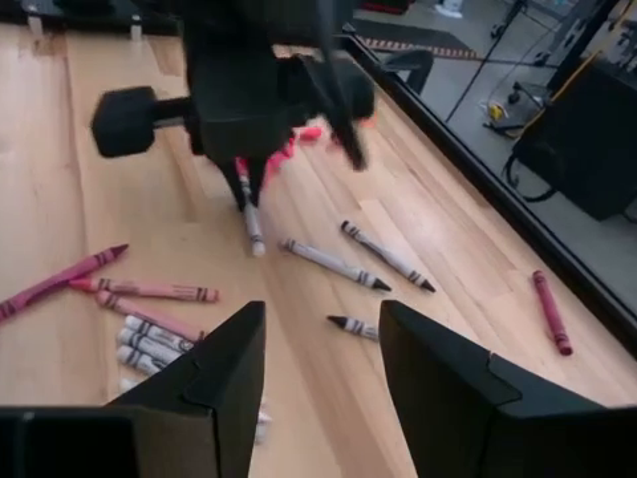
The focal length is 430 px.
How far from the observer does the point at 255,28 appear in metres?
0.243

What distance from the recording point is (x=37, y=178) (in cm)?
31.1

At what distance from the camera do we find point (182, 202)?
0.338 meters

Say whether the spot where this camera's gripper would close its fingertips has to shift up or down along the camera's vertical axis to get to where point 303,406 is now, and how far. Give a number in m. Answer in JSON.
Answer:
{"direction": "down", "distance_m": 0.079}

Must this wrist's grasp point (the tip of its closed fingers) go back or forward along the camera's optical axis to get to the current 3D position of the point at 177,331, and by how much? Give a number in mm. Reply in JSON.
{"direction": "forward", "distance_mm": 142}

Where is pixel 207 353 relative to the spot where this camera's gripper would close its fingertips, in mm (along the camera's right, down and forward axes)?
(-22, 1, -37)

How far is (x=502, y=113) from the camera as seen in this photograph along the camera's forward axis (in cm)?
283.0

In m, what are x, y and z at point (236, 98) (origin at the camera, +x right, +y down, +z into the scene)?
(-0.044, -0.076, 0.229)

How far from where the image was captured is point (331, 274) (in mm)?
330

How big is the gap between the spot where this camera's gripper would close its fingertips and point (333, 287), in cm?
21.2

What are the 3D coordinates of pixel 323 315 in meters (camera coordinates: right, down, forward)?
(0.003, 0.053, 0.300)

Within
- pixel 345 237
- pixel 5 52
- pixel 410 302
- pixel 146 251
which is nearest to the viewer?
pixel 146 251

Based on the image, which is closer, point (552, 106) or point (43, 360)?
point (43, 360)

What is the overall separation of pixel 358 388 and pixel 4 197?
280mm

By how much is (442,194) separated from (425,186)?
0.76 inches

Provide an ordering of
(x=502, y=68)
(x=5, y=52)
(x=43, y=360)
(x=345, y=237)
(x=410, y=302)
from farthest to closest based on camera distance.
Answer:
(x=502, y=68), (x=5, y=52), (x=345, y=237), (x=410, y=302), (x=43, y=360)

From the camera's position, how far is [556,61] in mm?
3590

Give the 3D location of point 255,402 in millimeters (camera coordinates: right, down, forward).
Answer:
(-13, 34, 87)

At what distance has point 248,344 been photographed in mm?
78

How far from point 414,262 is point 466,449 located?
12.05 inches

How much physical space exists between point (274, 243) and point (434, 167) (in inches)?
9.36

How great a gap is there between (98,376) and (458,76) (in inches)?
134.22

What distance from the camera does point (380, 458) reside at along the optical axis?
0.241 meters

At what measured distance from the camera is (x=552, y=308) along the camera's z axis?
36.6 cm

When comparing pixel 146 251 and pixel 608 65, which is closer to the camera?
pixel 146 251

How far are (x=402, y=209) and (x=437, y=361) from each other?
0.347 meters

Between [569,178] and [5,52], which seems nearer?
[5,52]
